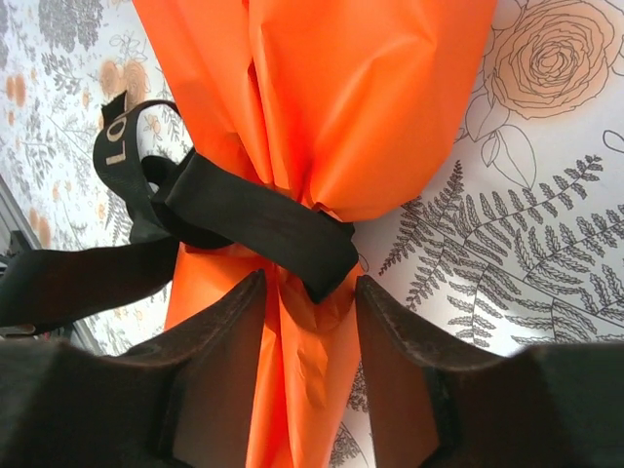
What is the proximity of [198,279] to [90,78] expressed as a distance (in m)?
0.298

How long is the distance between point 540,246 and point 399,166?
61 millimetres

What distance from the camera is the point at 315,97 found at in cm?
13.0

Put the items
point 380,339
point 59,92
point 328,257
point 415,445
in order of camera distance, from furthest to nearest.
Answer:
point 59,92 > point 328,257 > point 380,339 > point 415,445

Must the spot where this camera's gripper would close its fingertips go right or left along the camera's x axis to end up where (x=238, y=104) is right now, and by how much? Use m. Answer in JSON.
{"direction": "left", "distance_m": 0.026}

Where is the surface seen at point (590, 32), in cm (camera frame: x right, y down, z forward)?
(9.0, -6.5, 12.4)

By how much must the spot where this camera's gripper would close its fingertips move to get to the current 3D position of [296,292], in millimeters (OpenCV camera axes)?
(-5, 3, -7)

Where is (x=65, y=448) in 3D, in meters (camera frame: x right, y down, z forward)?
(-0.023, 0.020, 0.035)

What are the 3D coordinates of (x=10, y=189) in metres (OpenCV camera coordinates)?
(-0.430, -0.061, 0.538)

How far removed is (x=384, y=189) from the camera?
0.137 metres

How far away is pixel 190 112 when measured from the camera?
0.507 feet

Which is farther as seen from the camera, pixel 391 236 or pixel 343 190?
pixel 391 236

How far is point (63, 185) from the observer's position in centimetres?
41.3

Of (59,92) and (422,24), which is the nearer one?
(422,24)

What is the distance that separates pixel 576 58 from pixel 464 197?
0.059 meters

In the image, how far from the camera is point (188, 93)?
15.2 cm

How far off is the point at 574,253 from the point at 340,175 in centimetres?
8.6

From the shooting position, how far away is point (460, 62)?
0.385 ft

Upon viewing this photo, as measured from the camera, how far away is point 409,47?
11.2 cm

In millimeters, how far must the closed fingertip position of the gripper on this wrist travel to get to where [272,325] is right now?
22

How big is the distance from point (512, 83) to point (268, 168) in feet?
0.312

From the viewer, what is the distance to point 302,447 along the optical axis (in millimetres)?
141

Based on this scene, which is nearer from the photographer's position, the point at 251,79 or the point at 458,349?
the point at 458,349

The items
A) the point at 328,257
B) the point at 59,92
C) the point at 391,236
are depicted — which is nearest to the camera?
the point at 328,257

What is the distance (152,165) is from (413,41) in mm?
230

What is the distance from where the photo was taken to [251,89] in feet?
0.438

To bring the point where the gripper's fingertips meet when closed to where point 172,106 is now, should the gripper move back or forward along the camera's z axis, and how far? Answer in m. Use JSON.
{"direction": "forward", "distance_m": 0.122}
